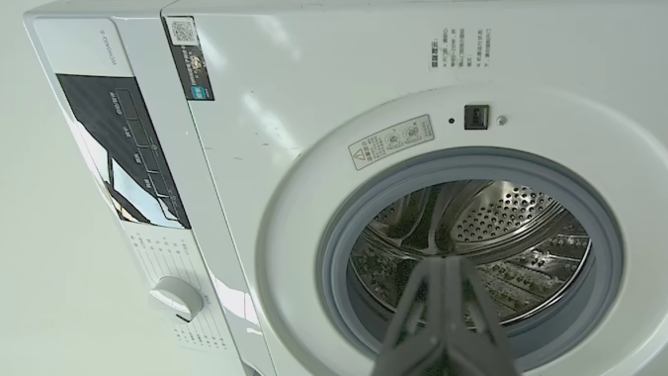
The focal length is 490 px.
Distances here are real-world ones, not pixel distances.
> How far is the spot at (626, 110) located from the spot at (452, 147)? Round it. Tell me briefly.
Roughly 15 cm in a straight line.
> Could you estimate how far the spot at (605, 256) is from the camera? Round it. Tell me briefly.
Looks like 47 cm.
> The spot at (511, 27) or the spot at (178, 267): which one is farther away from the camera? Answer in a sentence.
It would be the spot at (178, 267).
> Nearer to camera: the spot at (626, 110), or the spot at (452, 147)? Answer in a sentence.
I'd say the spot at (626, 110).
> What's the depth to the spot at (96, 248)? Round it. Tell me briefly.
129 cm.
> Report the depth value at the spot at (547, 288). Round it. Answer in a sentence.
Its depth is about 62 cm.
> For the log: distance between the spot at (605, 256) and the spot at (511, 27)? Round it. Answer in a sentence.
The distance is about 27 cm.
> How much is the distance from the spot at (96, 248) to the spot at (178, 267)? Round it. Tell me briefly.
Approximately 82 cm.
